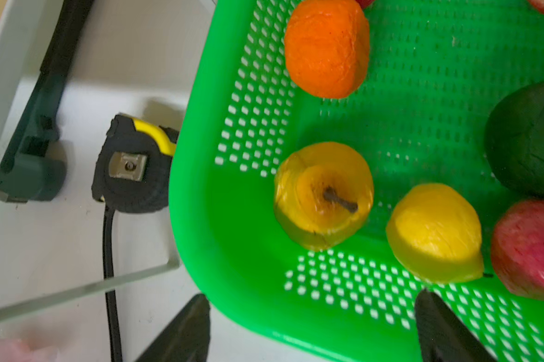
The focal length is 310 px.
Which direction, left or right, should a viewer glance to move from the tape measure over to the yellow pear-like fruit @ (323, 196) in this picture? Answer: right
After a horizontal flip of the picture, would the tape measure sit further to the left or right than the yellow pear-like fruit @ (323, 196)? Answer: right
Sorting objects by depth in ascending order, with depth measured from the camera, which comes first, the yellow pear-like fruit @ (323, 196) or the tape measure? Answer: the yellow pear-like fruit
